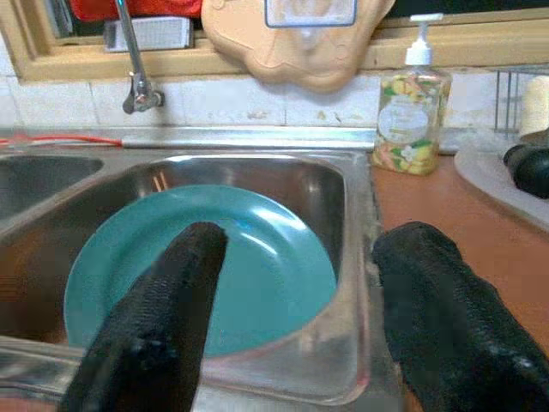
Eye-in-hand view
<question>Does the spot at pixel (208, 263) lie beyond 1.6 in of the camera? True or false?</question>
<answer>True</answer>
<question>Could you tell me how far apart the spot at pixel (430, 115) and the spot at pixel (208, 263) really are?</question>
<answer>40.4 cm</answer>
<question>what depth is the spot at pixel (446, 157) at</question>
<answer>49.9 cm</answer>
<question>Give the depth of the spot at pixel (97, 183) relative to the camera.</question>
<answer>49.4 cm</answer>
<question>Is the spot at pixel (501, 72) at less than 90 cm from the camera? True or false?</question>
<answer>True</answer>
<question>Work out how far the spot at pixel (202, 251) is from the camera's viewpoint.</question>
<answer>8.3 cm</answer>
